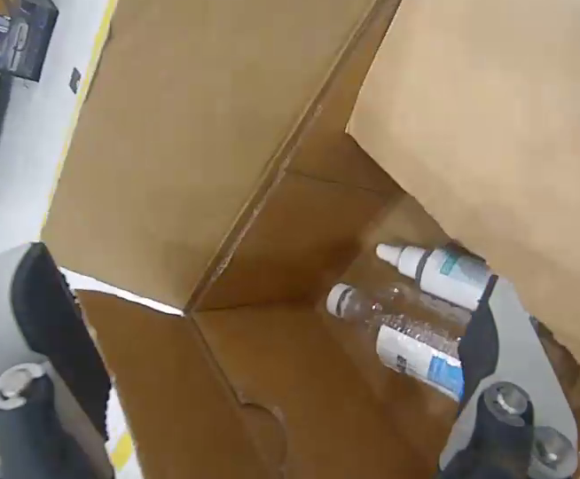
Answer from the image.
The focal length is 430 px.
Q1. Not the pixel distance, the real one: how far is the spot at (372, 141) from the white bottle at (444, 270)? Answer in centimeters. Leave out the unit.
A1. 12.1

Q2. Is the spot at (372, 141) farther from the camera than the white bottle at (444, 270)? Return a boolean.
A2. false

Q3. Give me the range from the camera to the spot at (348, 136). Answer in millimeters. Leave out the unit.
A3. 310

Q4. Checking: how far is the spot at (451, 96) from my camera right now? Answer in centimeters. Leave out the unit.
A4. 22.8

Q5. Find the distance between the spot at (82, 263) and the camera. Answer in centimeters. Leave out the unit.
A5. 32.3

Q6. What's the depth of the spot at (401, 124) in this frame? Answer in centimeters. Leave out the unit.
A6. 26.0

